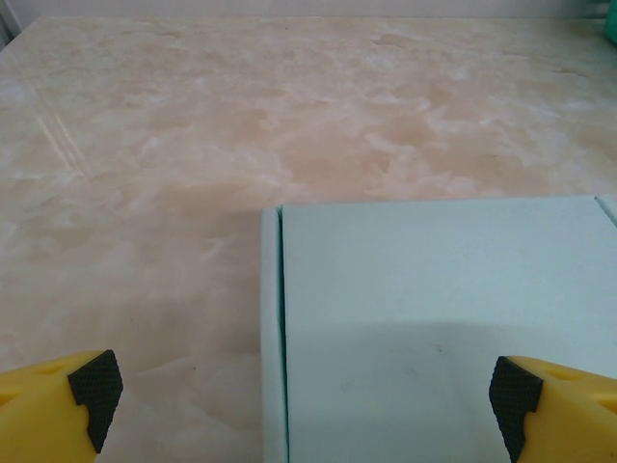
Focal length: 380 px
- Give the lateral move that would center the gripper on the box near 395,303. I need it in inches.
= right 1.2
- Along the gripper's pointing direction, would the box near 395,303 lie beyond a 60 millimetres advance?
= Nope
